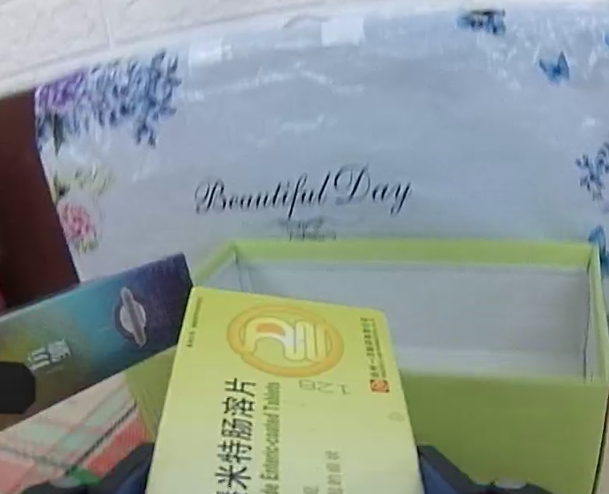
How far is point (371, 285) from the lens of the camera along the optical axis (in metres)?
0.440

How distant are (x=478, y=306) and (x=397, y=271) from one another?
0.065 metres

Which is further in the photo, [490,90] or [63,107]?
[63,107]

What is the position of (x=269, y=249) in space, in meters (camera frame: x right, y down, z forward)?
(-0.027, 0.002, 0.466)

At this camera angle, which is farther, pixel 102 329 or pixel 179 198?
pixel 179 198

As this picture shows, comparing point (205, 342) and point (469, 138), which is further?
point (469, 138)

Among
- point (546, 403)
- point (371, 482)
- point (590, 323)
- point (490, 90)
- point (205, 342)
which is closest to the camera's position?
point (371, 482)

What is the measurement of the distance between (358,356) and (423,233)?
26.7 cm

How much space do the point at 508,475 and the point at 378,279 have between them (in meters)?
0.192

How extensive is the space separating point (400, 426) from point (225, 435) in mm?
43

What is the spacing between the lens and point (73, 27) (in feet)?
1.590

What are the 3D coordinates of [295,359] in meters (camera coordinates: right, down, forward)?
(-0.002, 0.030, 0.156)

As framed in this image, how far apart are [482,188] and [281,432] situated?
0.979 ft

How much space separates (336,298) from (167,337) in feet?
0.720

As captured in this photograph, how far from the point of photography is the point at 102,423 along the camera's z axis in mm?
422

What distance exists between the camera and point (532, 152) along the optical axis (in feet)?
1.205

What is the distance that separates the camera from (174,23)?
17.77 inches

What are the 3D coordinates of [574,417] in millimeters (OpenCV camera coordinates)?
(126, 76, 246)

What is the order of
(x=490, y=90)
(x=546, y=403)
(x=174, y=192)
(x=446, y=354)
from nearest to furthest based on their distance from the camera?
1. (x=546, y=403)
2. (x=490, y=90)
3. (x=446, y=354)
4. (x=174, y=192)

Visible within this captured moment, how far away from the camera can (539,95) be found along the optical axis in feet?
1.158

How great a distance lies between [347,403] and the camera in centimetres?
14.4

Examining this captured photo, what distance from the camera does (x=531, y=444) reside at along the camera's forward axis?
261mm

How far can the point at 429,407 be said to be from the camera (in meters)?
0.274
